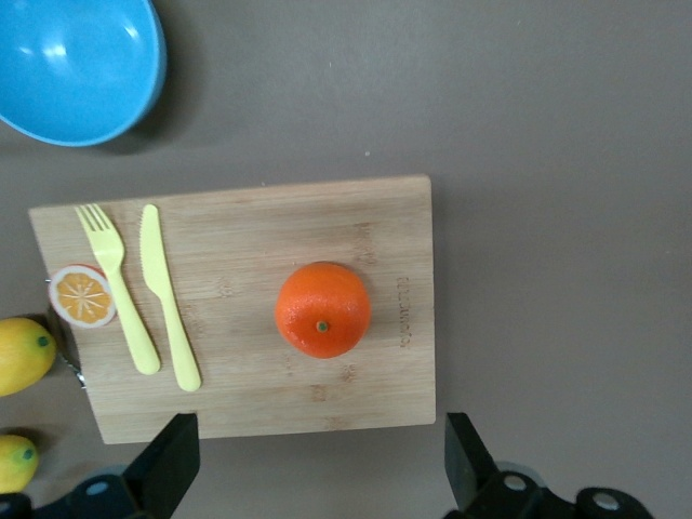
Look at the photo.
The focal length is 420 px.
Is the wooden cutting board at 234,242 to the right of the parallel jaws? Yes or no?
No
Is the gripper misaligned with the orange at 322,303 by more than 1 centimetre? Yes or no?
Yes
